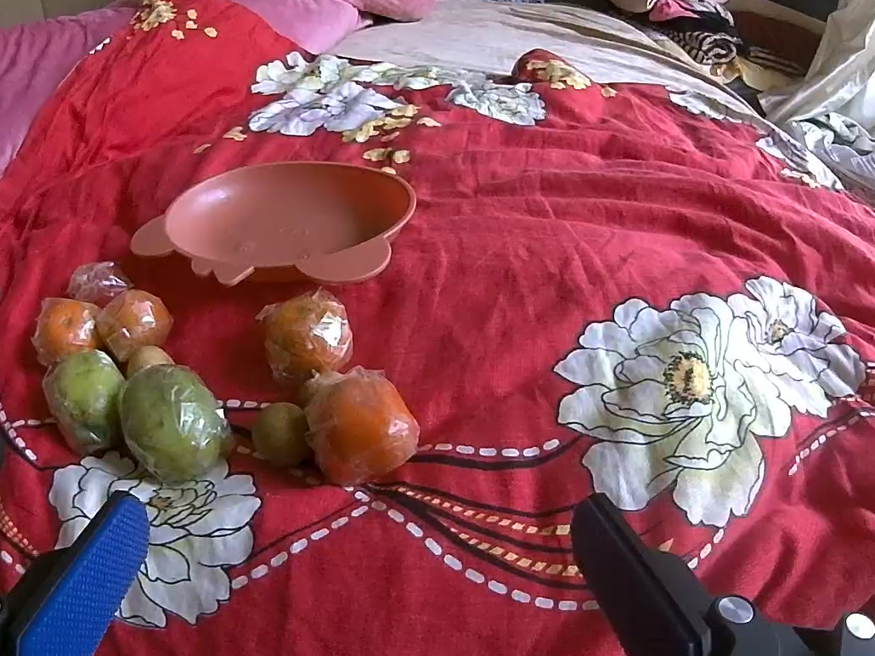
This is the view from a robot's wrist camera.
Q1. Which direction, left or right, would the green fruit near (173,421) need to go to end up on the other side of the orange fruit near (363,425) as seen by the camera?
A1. right

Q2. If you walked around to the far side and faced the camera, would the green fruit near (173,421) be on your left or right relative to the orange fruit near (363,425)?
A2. right

